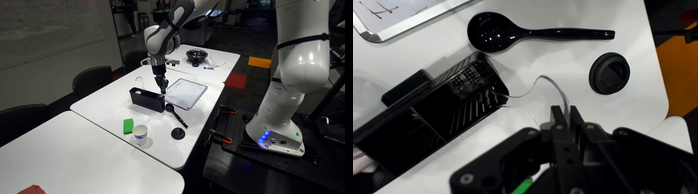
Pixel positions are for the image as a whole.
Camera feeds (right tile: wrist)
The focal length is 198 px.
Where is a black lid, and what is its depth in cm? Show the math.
Position in the image: (610, 74)
Opposite edges: (590, 83), (628, 63)
Size in pixels = √((628 - 590)² + (83 - 63)²) = 43 px
Actual size ≈ 7.5 cm
Distance = focal length · actual size / size in pixels = 198 · 7.5 / 43 = 34.5 cm
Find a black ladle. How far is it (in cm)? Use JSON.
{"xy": [493, 33], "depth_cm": 29.0}
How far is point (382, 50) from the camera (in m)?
0.282
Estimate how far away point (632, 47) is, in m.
0.368
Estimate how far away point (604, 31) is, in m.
0.336
